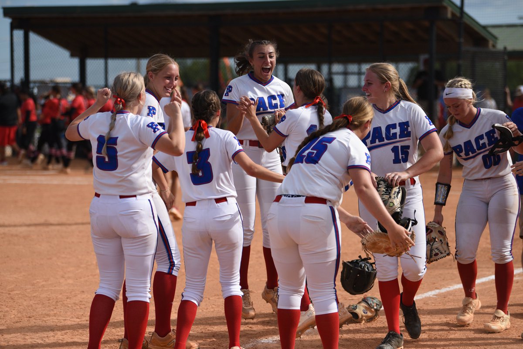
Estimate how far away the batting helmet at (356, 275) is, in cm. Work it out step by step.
Endpoints: (360, 255), (359, 294)
Physical size ≈ 27.1 cm
Size in pixels = sqrt((360 - 359)^2 + (294 - 255)^2) = 39 px
Focal length ≈ 1170 px
Depth = focal length * physical size / size in pixels = 1170 * 27.1 / 39 = 813.0 cm
